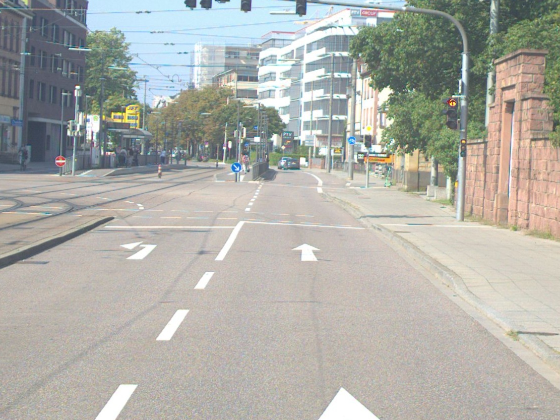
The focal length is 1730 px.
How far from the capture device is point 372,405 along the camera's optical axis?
10970 mm

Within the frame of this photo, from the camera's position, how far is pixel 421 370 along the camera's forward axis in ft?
43.1

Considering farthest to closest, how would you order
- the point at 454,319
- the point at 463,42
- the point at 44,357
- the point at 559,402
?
1. the point at 463,42
2. the point at 454,319
3. the point at 44,357
4. the point at 559,402

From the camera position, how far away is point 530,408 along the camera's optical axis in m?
10.9

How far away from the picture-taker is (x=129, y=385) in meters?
12.0

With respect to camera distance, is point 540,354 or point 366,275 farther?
point 366,275

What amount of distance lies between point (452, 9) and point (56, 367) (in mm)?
41572

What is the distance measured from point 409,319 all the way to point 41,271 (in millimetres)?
8246

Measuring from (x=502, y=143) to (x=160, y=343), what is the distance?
98.4 ft

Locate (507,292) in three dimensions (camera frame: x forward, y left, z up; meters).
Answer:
(20.11, -2.65, -0.95)

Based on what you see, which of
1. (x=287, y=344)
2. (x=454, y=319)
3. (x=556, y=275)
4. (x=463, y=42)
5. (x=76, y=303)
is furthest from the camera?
(x=463, y=42)

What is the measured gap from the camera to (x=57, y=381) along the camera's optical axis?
12227 millimetres

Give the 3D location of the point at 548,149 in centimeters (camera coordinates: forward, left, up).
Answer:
(3559, -553, 124)

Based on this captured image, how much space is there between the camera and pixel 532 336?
1512 cm

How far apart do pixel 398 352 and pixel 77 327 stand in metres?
3.45

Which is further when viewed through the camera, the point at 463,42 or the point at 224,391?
the point at 463,42

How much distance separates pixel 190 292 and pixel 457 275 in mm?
3948

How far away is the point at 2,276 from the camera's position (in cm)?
2275

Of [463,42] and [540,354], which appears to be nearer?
[540,354]

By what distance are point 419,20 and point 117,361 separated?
42.0m

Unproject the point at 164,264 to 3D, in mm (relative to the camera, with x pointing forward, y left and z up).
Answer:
(25410, 1701, -796)

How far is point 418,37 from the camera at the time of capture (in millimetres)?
55164

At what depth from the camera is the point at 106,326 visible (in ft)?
52.9
